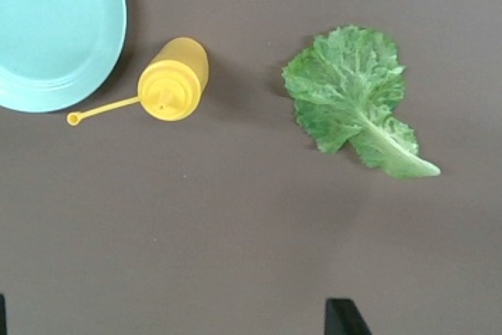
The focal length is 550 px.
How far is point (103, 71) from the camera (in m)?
0.534
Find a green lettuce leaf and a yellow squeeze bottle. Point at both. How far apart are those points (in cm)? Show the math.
Green lettuce leaf: at (345, 85), depth ~ 52.0 cm
Yellow squeeze bottle: at (172, 82), depth ~ 40.4 cm
Difference in the image plane ~ 15.8 cm
Depth difference = 52.0 - 40.4 = 11.6 cm
Distance = sqrt(difference in the image plane**2 + depth difference**2) = sqrt(15.8**2 + 11.6**2) = 19.6 cm
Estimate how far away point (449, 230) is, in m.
0.568
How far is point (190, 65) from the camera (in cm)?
43.3
